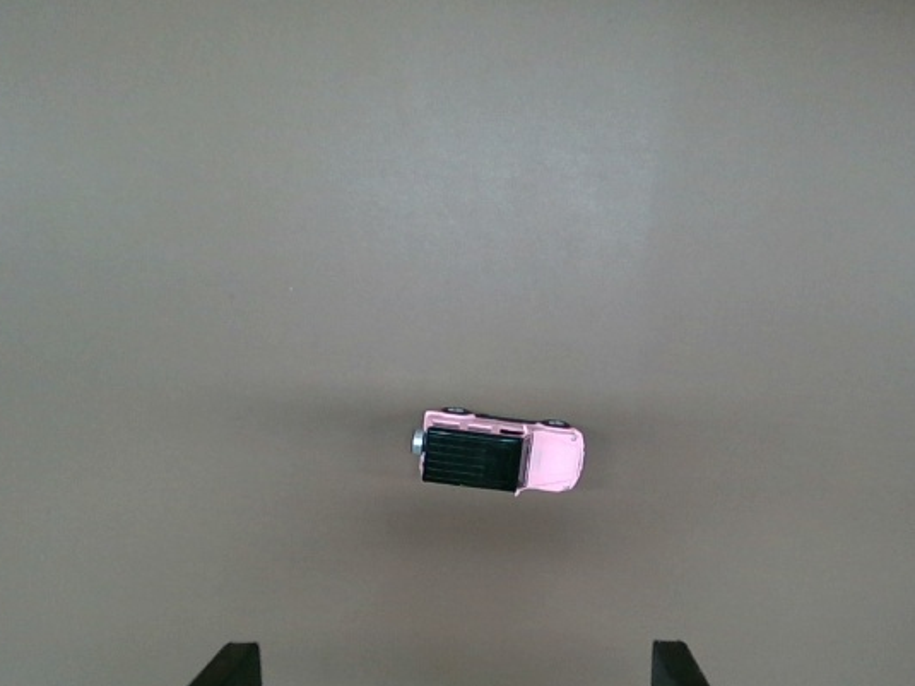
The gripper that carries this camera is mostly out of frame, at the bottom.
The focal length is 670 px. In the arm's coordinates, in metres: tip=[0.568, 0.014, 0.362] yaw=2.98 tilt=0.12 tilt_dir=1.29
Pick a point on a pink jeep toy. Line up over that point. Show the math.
Pink jeep toy: at (469, 449)
Spot straight below the gripper: (492, 384)
Error right in the image ≈ -0.016 m
Error up in the image ≈ -0.037 m
Image right, in the arm's axes = (cos(yaw), sin(yaw)) = (cos(2.98), sin(2.98)) = (-0.987, 0.161)
Image up, in the arm's axes = (-sin(yaw), cos(yaw)) = (-0.161, -0.987)
Move = error right · image right + error up · image up = -0.016 · (-0.987, 0.161) + (-0.037) · (-0.161, -0.987) = (0.022, 0.034) m
Goal = tip + move = (0.568, 0.014) + (0.022, 0.034) = (0.590, 0.048) m
Distance to move = √(0.022² + 0.034²) = 0.040 m
Lined up already (within 0.02 m)? 0.040 ≥ 0.02, so no
